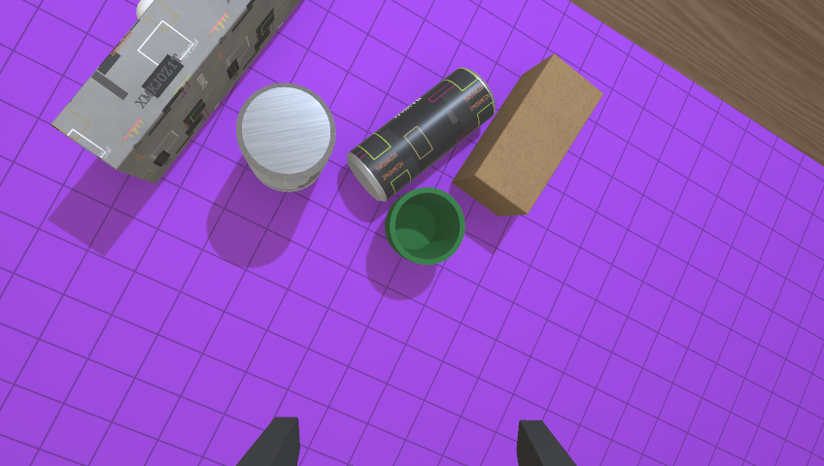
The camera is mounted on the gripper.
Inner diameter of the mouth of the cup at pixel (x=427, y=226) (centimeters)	5.5
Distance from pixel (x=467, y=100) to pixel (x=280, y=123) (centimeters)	17.3
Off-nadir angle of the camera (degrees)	13
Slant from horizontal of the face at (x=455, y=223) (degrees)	87
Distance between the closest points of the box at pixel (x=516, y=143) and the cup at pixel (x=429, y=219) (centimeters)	2.5
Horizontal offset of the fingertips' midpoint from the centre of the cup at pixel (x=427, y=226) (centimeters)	10.1
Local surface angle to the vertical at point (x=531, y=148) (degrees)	90
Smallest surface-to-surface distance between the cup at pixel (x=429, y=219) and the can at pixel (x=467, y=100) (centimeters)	0.5
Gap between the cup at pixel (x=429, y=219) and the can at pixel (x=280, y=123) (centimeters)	6.4
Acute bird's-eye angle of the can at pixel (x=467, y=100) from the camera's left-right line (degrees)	39
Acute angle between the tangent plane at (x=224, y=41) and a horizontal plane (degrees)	89
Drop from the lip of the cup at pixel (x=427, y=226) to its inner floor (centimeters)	5.4
